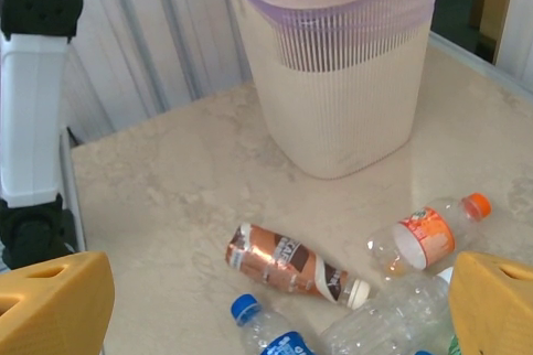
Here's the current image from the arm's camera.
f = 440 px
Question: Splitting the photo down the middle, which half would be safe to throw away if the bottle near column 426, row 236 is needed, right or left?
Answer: Left.

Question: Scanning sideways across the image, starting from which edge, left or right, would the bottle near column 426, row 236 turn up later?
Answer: Left.

